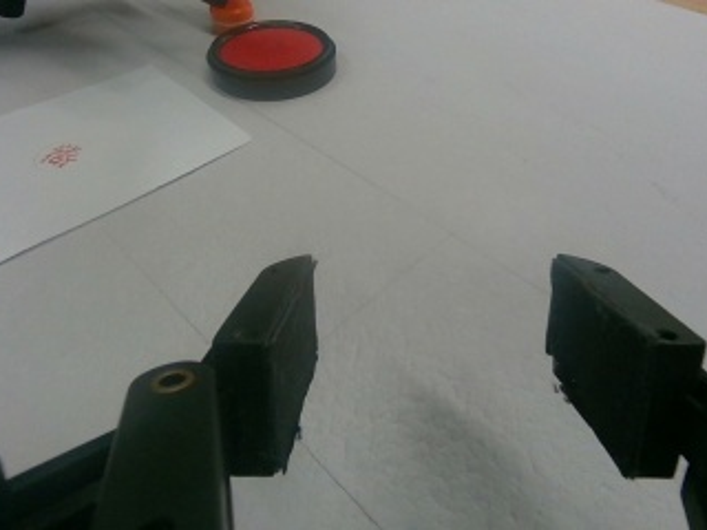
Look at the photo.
Operator: which one closer to camera, the spot at pixel [9, 244] or the spot at pixel [513, 51]?
Robot: The spot at pixel [9, 244].
Operator: Which sits in front relative to the camera, the spot at pixel [235, 246] or the spot at pixel [690, 396]?
Robot: The spot at pixel [690, 396].
Operator: What distance separates the spot at pixel [356, 244] from the camera?
Robot: 181 millimetres.
Operator: depth check: the spot at pixel [650, 354] beyond the spot at pixel [595, 244]?
Robot: No.
Operator: how far apart the spot at pixel [690, 396] and the spot at pixel [595, 244]
Robot: 124 millimetres.
Operator: how far between the spot at pixel [650, 354] and the spot at pixel [356, 244]
Robot: 125 millimetres.
